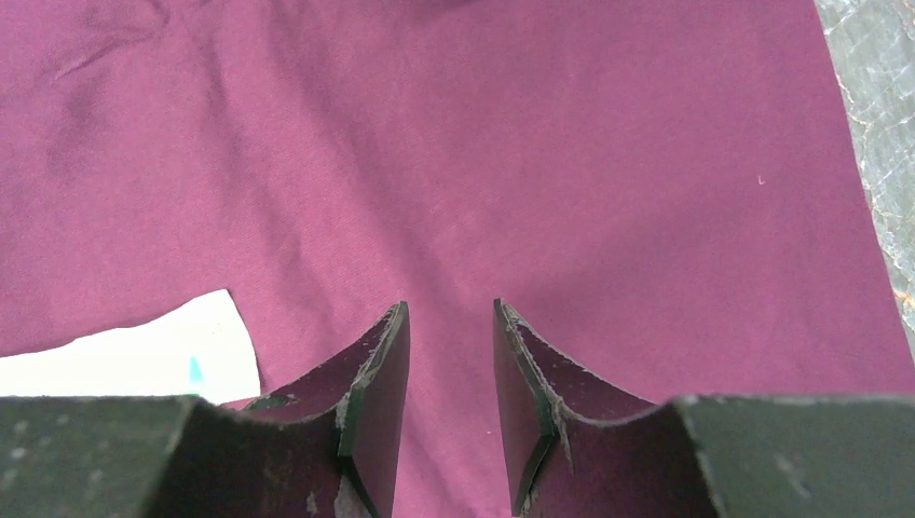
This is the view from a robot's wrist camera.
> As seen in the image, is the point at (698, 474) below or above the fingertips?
Below.
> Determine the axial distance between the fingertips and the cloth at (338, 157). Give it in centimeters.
Approximately 11.0 cm.
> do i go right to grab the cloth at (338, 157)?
No.
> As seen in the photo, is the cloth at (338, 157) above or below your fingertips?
Above.
